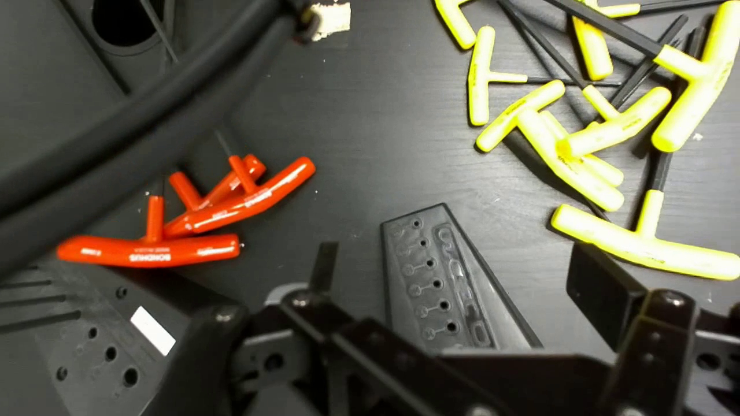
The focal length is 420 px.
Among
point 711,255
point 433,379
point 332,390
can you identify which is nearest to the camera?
point 433,379

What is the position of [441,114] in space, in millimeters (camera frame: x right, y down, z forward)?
(57, -79, 353)

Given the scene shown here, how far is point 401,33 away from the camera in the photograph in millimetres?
362

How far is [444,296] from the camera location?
314 mm

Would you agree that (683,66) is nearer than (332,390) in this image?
No

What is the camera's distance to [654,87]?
334 mm

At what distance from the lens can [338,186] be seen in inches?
14.08

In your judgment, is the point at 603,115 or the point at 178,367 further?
the point at 603,115

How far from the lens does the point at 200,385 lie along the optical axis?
0.084 metres

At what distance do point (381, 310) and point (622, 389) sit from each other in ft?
0.909

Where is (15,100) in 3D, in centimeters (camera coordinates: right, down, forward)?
(-33.4, -10.2, 39.7)

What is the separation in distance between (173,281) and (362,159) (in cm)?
18.5

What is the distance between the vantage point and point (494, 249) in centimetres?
33.9

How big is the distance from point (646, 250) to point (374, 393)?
299 millimetres

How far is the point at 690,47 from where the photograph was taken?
0.329 meters

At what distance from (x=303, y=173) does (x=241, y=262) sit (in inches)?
3.74

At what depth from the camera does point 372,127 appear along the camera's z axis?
14.11 inches

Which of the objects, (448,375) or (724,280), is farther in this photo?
(724,280)

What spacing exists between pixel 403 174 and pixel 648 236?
188 mm

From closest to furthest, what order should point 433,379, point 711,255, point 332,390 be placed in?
point 433,379
point 332,390
point 711,255

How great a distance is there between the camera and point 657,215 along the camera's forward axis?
0.315 meters

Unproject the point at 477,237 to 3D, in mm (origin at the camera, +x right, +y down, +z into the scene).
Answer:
(84, 23, 341)

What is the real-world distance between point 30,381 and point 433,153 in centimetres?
39.4
